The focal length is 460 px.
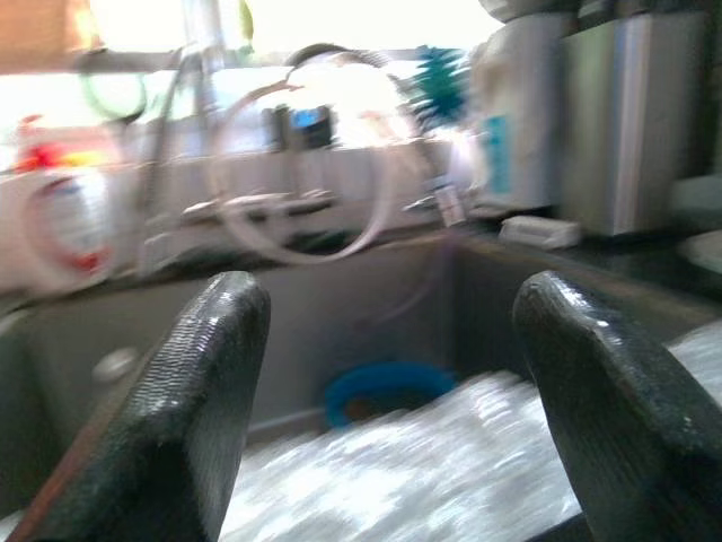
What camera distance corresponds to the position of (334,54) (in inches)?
20.07

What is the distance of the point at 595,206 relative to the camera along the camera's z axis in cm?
49.6

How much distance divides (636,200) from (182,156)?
53.3cm

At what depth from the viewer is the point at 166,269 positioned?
545 mm

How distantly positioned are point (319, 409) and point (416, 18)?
1.898ft

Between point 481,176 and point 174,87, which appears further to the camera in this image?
point 481,176

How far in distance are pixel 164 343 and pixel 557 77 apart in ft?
1.88

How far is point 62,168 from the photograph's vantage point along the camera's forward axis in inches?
19.58

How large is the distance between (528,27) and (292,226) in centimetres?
37.2

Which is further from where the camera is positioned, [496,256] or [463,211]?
[496,256]

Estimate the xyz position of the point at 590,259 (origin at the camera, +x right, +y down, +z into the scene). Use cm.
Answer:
(22.5, -0.8, 44.6)

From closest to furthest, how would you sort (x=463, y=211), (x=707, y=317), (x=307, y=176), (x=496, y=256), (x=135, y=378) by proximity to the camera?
1. (x=135, y=378)
2. (x=707, y=317)
3. (x=463, y=211)
4. (x=496, y=256)
5. (x=307, y=176)

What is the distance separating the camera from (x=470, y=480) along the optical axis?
0.14 m

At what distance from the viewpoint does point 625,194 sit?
48.1cm

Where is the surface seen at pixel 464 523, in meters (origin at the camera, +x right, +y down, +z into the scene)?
(0.029, 0.074, 0.130)

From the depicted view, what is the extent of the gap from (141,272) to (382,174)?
1.112ft

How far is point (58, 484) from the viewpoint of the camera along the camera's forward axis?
0.05 m

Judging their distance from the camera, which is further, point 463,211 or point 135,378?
point 463,211

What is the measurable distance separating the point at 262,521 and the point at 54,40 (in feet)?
1.90

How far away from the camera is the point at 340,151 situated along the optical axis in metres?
0.62

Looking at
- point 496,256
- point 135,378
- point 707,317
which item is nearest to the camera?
point 135,378

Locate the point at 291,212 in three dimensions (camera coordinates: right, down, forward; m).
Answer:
(-0.091, -0.069, 0.569)

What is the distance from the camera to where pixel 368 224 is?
63.1 centimetres
